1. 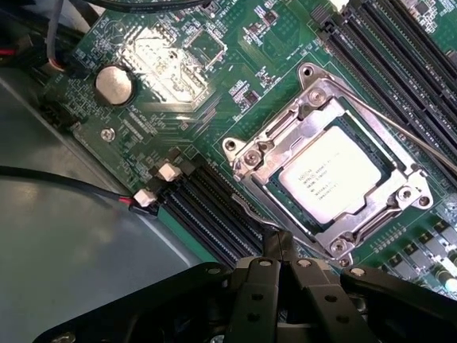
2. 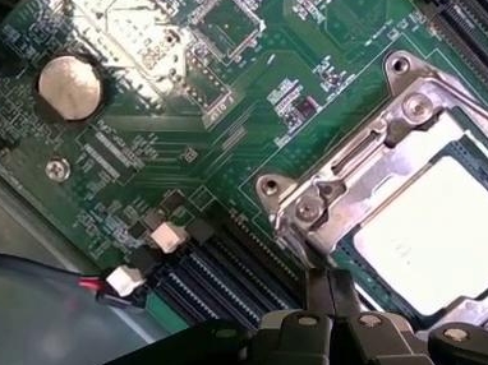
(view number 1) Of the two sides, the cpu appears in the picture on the right.
